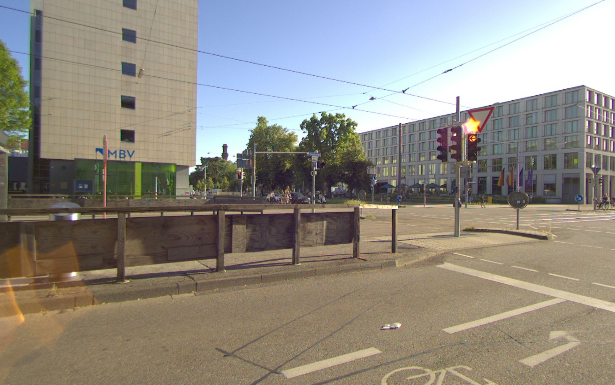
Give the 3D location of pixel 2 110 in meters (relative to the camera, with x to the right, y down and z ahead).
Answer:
(-21.27, -5.46, 23.94)

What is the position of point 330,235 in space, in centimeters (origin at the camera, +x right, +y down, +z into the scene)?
(46, 82, 686)

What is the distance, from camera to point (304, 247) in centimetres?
809

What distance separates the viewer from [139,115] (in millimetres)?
35927

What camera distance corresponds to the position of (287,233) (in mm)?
6398

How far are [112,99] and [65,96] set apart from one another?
3925 mm

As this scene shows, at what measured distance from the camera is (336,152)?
6012 cm

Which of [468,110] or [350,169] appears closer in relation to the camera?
[468,110]

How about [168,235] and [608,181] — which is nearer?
[168,235]

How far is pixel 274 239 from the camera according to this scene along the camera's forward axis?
6.25m

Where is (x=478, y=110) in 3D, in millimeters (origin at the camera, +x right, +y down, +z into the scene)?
(5316, -2453, 10836)

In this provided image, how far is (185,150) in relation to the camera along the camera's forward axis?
38368mm

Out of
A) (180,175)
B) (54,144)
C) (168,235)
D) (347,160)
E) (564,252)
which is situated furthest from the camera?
(347,160)

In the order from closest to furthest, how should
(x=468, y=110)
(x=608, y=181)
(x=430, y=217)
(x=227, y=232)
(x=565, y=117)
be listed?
(x=227, y=232), (x=468, y=110), (x=430, y=217), (x=565, y=117), (x=608, y=181)

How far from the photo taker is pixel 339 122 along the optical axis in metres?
68.1

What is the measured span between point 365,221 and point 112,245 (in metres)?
12.3

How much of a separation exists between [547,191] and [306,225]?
85.9 meters

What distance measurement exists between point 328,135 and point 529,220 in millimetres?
51231

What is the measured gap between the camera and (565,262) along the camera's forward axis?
7422mm

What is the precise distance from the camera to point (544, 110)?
76.4 m

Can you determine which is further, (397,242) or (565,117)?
(565,117)

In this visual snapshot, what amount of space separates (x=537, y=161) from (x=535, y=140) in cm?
455

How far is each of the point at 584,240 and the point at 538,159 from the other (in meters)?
78.6
